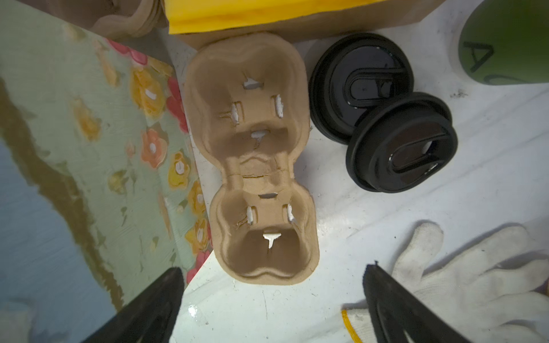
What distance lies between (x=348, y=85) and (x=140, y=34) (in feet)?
0.592

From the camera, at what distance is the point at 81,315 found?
0.102 m

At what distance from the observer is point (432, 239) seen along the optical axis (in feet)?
0.653

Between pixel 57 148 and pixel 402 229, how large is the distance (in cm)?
28.5

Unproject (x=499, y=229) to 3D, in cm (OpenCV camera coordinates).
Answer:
(23.1, 6.0, 19.4)

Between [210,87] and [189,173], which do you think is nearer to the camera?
[210,87]

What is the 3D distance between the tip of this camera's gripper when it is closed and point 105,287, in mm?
103

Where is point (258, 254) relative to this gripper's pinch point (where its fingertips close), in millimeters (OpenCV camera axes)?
(-13, 41, 119)

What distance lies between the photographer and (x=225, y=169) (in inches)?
7.25

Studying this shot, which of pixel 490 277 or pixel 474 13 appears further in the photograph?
pixel 490 277

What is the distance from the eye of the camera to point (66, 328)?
95mm

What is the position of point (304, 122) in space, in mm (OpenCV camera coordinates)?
(28, -34, 160)

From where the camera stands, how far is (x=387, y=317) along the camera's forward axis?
80 mm

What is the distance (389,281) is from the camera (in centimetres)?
7.8

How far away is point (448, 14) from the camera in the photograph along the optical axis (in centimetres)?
16.6

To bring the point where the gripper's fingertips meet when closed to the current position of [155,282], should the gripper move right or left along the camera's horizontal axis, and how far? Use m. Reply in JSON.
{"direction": "left", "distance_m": 0.047}

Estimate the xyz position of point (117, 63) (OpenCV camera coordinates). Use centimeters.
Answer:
(-11.3, -7.1, 14.2)

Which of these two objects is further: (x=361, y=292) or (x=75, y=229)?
(x=361, y=292)

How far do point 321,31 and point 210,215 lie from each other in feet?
0.615

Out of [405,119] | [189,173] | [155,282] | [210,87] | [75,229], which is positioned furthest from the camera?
[189,173]

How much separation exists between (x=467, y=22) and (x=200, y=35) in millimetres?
212

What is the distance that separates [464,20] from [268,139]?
7.68 inches

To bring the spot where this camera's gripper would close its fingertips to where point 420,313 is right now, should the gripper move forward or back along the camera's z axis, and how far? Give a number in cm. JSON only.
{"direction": "back", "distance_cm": 3.1}

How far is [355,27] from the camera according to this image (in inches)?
6.46

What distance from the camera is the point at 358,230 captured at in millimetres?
217

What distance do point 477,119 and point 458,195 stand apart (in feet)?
0.229

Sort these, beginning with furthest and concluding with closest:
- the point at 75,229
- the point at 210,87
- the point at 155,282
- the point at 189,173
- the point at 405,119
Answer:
the point at 189,173 → the point at 210,87 → the point at 405,119 → the point at 75,229 → the point at 155,282
